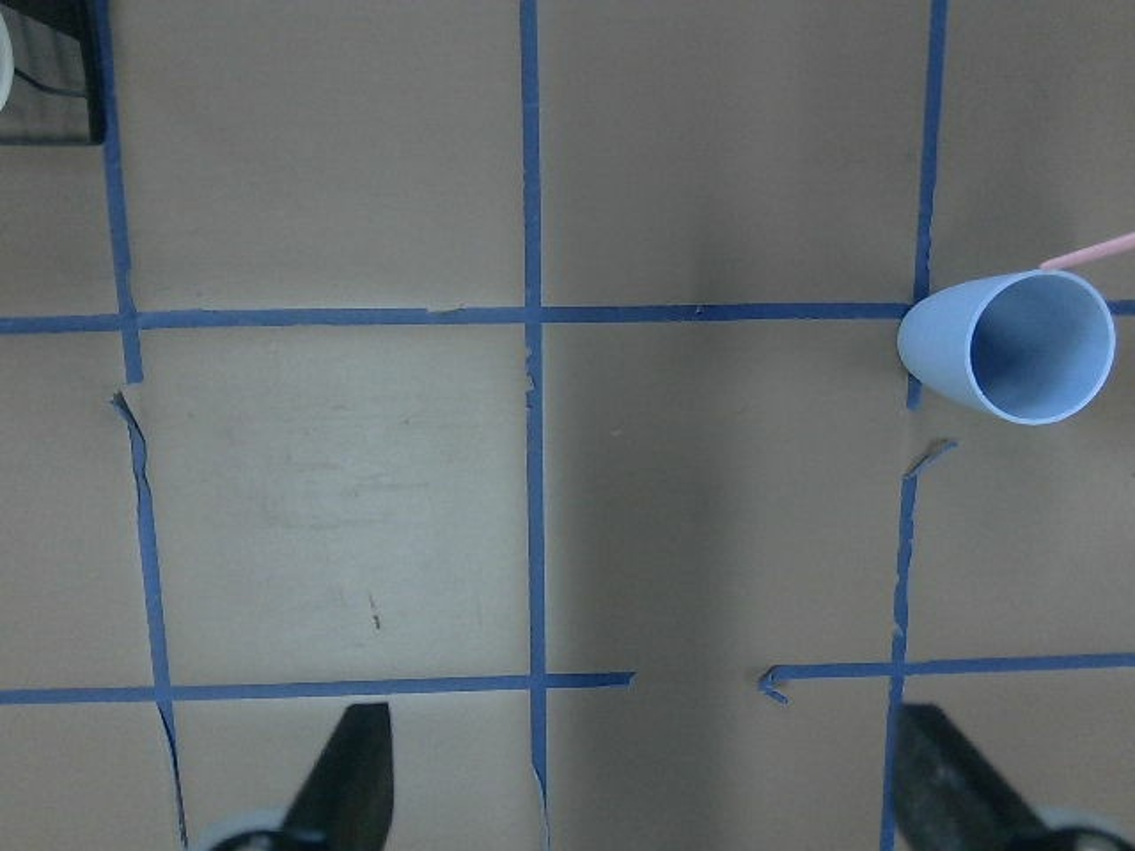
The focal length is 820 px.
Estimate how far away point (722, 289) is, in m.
0.50
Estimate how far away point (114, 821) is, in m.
0.54
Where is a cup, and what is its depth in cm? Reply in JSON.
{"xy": [1018, 346], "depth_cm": 48.0}
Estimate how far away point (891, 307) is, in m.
0.51
